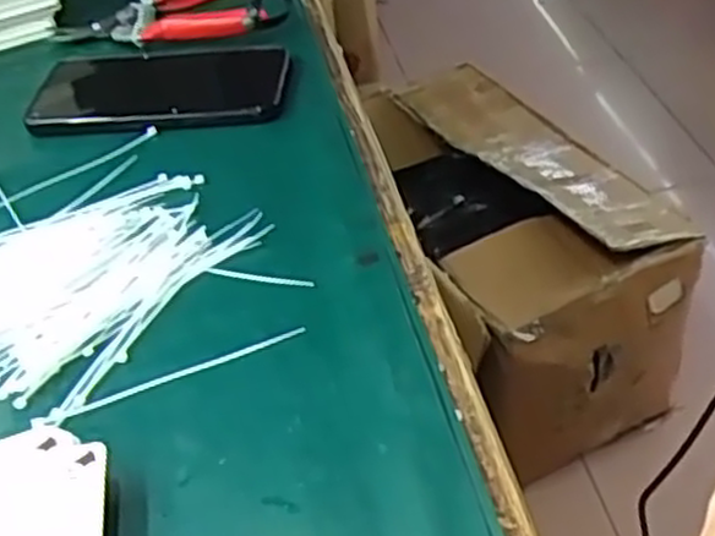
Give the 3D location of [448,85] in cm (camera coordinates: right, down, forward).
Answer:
(14.8, -29.7, 144.0)

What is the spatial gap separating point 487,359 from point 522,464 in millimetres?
250

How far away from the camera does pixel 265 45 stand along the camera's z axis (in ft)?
1.908

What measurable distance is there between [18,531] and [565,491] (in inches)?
38.48

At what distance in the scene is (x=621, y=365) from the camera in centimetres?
109.9

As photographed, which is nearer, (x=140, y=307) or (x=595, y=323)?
(x=140, y=307)

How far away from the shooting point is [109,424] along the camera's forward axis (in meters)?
0.370

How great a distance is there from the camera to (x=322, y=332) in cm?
39.5

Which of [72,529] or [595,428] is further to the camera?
[595,428]

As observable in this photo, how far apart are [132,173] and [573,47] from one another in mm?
1833

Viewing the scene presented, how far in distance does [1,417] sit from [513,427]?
0.828 metres

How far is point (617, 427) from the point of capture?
3.941ft

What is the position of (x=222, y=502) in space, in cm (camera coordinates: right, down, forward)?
(-5.1, 8.8, 33.7)

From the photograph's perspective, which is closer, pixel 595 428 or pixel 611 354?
pixel 611 354

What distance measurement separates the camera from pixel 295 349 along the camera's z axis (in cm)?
39.0

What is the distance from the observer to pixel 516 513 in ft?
1.049

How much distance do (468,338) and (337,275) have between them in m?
0.606

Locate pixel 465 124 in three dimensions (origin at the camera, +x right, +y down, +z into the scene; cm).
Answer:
(16.3, -21.6, 133.2)

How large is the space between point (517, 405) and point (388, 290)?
2.341 feet

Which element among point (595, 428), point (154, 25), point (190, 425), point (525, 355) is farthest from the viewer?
point (595, 428)

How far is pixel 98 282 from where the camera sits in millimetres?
432

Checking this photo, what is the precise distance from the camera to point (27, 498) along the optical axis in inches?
13.01

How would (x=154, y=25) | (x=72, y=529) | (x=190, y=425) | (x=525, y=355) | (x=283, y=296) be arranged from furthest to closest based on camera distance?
(x=525, y=355)
(x=154, y=25)
(x=283, y=296)
(x=190, y=425)
(x=72, y=529)
